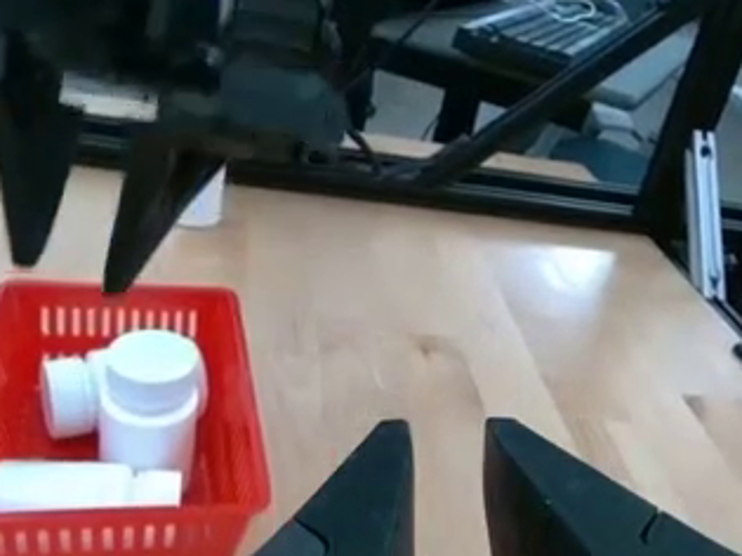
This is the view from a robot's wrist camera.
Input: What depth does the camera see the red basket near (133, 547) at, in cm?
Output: 28.0
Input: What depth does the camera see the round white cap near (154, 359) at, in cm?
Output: 31.2
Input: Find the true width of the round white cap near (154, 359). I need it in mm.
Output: 38
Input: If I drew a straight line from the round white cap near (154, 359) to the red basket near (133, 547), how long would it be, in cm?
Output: 7.5
